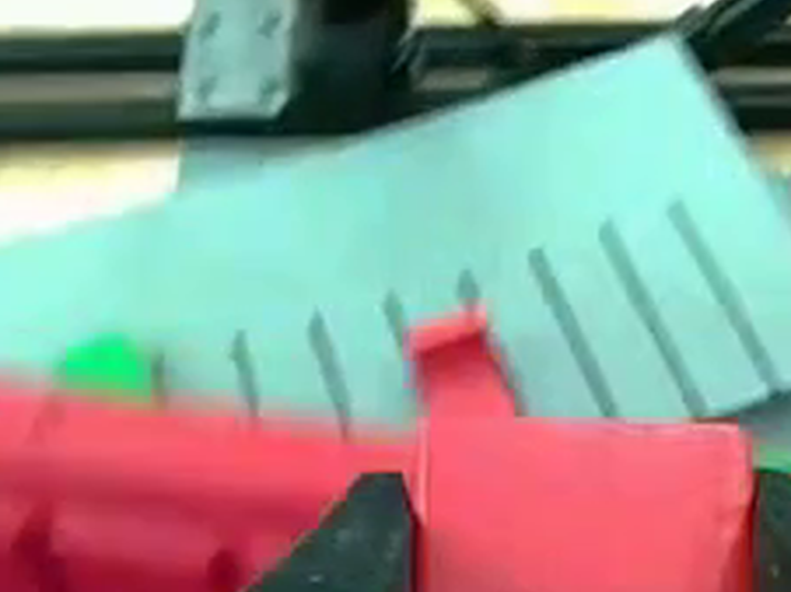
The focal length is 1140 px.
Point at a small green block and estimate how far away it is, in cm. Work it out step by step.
Location: (103, 355)
Edge pixels: (57, 369), (152, 369)
Size in pixels = 152 - 57 = 95 px
Actual size ~ 3.7 cm
Distance from the camera = focal length * actual size / size in pixels = 1140 * 3.7 / 95 = 44.4 cm
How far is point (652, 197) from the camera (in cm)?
48.5
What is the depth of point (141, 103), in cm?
54.5
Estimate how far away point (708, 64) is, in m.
0.54
